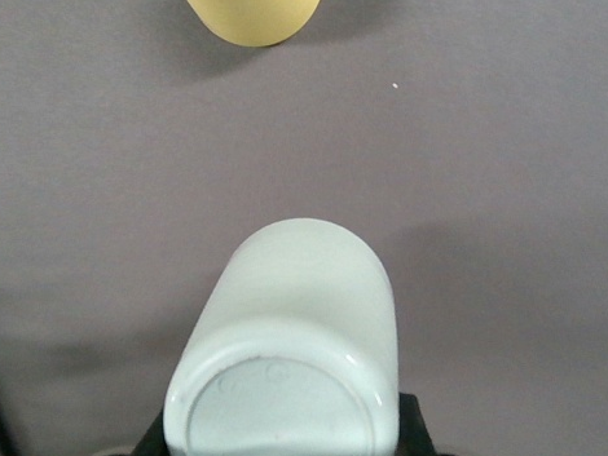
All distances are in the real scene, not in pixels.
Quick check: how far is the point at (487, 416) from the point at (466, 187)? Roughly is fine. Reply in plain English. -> The vector from the point at (487, 416) to the point at (466, 187) has a length of 143 millimetres.
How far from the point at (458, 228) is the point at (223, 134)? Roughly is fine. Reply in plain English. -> Going straight from the point at (223, 134) to the point at (458, 228) covers 144 millimetres.
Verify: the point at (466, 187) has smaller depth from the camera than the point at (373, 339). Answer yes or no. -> no
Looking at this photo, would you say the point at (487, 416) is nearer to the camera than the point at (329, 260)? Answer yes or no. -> no
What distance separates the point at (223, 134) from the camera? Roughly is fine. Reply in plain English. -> The point at (223, 134) is at a depth of 285 millimetres.
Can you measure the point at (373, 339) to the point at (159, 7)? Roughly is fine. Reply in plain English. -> Going straight from the point at (373, 339) to the point at (159, 7) covers 233 millimetres.
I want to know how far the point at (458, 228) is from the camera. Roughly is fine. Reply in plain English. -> The camera sees the point at (458, 228) at a depth of 285 millimetres.
